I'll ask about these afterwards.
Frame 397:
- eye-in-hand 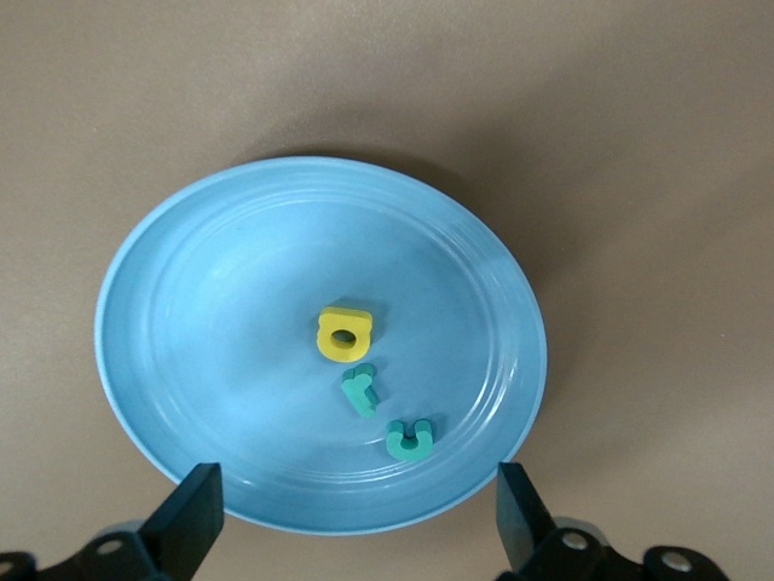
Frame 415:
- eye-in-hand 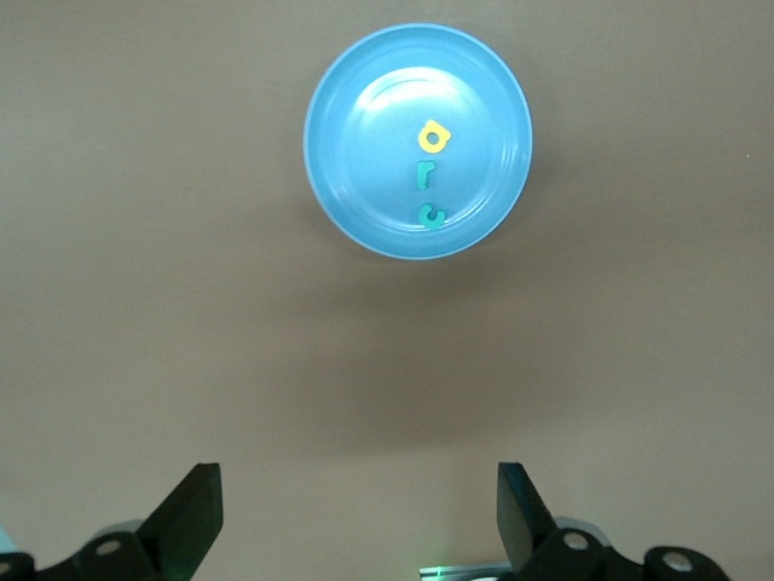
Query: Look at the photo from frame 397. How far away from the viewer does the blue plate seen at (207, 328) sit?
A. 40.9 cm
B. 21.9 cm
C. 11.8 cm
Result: B.
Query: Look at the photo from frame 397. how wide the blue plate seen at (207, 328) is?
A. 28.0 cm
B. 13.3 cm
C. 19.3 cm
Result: C.
